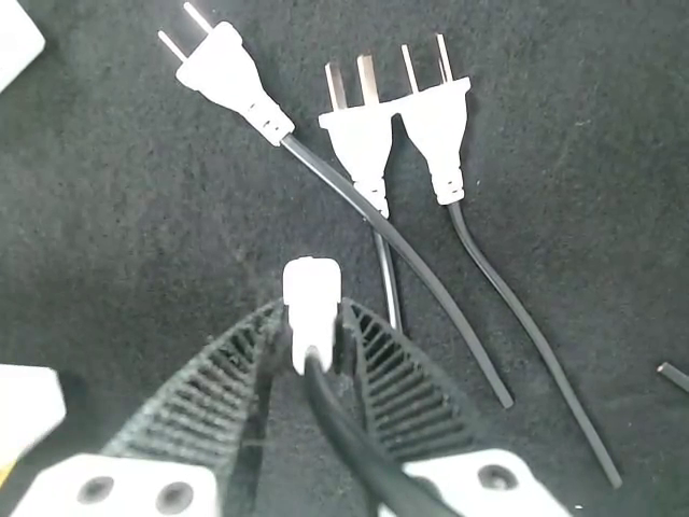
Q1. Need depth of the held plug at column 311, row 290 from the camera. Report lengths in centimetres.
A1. 12

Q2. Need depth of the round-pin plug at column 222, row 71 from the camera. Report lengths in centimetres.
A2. 16

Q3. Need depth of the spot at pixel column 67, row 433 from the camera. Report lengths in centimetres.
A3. 20

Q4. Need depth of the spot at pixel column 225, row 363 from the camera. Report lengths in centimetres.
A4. 11

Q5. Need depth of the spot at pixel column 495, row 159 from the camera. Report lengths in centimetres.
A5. 17

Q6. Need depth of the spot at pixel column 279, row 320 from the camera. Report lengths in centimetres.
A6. 12

